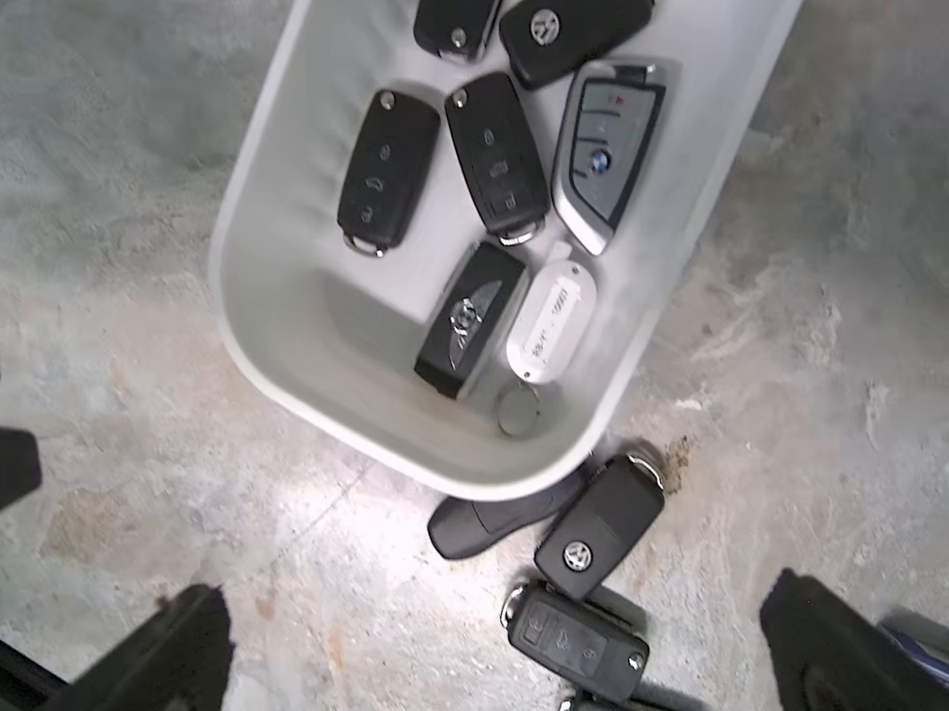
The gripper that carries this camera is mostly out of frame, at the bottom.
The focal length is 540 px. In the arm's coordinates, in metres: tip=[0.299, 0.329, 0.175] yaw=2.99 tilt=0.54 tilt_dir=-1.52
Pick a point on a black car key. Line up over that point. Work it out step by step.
Black car key: pixel (396, 142)
Where the gripper would land: (534, 520)
Offset right in the image ≈ -0.064 m
Offset up in the image ≈ 0.163 m
Image right, in the arm's axes = (cos(yaw), sin(yaw)) = (cos(2.99), sin(2.99)) = (-0.989, 0.151)
Image up, in the arm's axes = (-sin(yaw), cos(yaw)) = (-0.151, -0.989)
Move = offset right · image right + offset up · image up = -0.064 · (-0.989, 0.151) + 0.163 · (-0.151, -0.989) = (0.039, -0.171) m
Goal = tip + move = (0.299, 0.329) + (0.039, -0.171) = (0.338, 0.158) m
Length of the move = √(0.039² + (-0.171)²) = 0.175 m
Lined up to begin with (within 0.02 m)? 0.175 ≥ 0.02, so no
